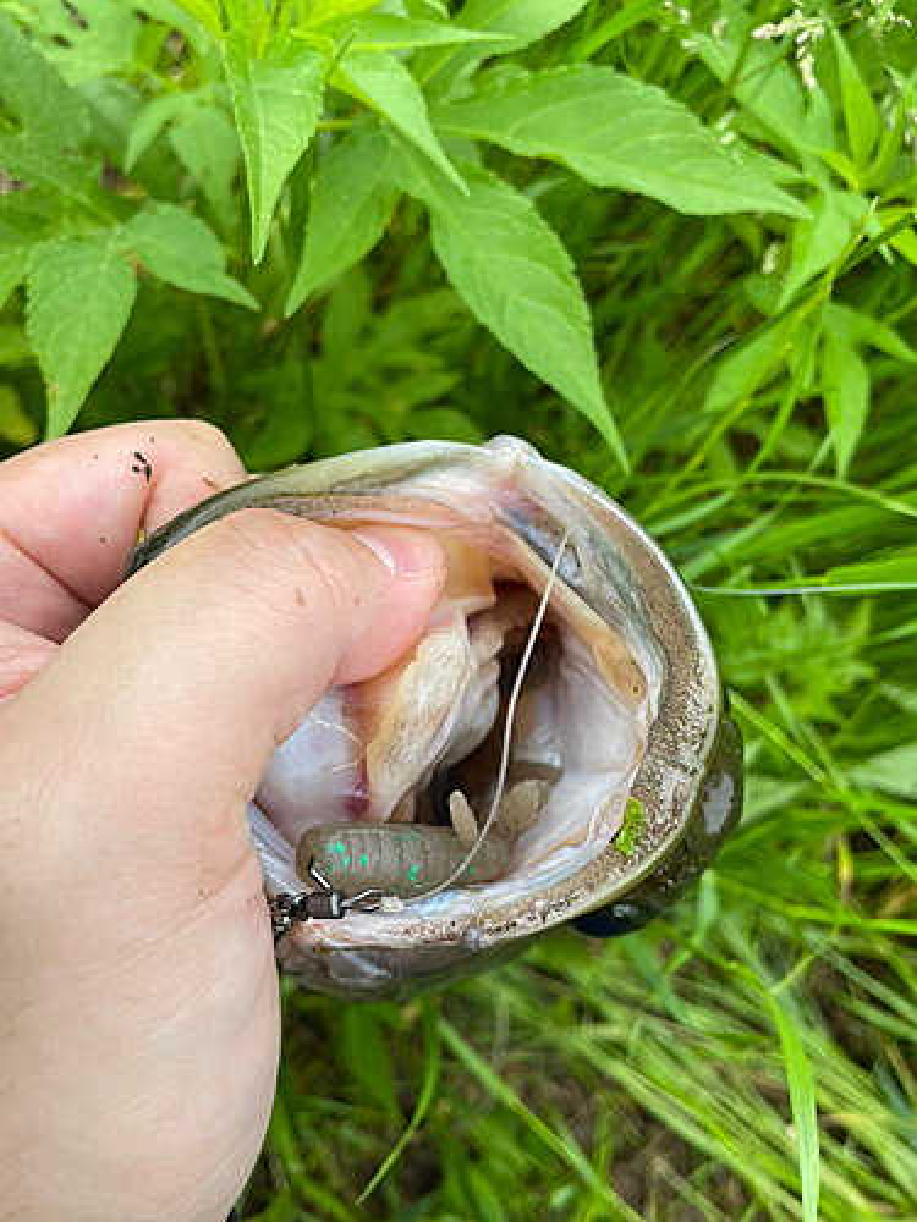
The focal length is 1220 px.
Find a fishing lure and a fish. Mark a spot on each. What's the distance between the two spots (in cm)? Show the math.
Fishing lure: at (421, 846), depth ≈ 18.1 cm
Fish: at (446, 727), depth ≈ 18.7 cm
Gap in the image plane ≈ 1.8 cm
Depth gap = 18.7 - 18.1 = 0.6 cm
Distance = sqrt(gap in the image plane^2 + depth gap^2) = sqrt(1.8^2 + 0.6^2) = 1.9 cm
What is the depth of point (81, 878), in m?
0.147
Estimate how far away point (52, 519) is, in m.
0.197
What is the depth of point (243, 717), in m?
0.153
